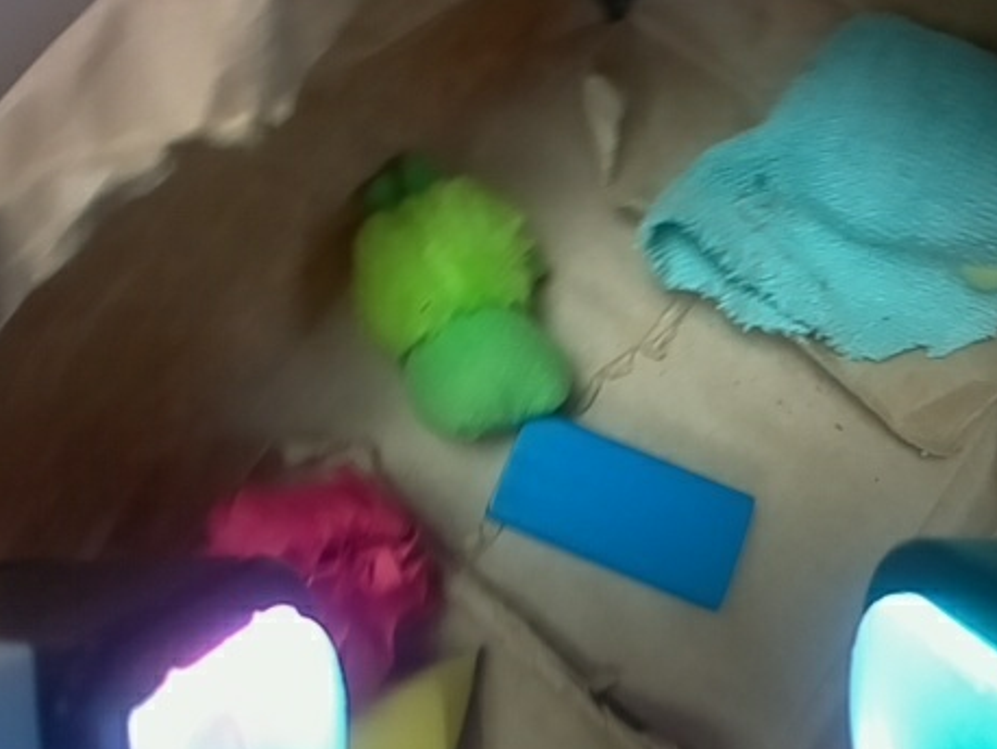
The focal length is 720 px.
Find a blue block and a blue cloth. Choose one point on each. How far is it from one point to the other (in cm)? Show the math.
Blue block: pixel (575, 490), depth ≈ 17.8 cm
Blue cloth: pixel (915, 164), depth ≈ 17.7 cm
Offset across the image ≈ 11.8 cm
Depth offset = 17.8 - 17.7 = 0.1 cm
Total distance = √(offset across the image² + depth offset²) = √(11.8² + 0.1²) = 11.8 cm
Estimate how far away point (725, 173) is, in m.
0.196
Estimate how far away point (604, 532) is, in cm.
17.7
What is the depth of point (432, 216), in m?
0.168
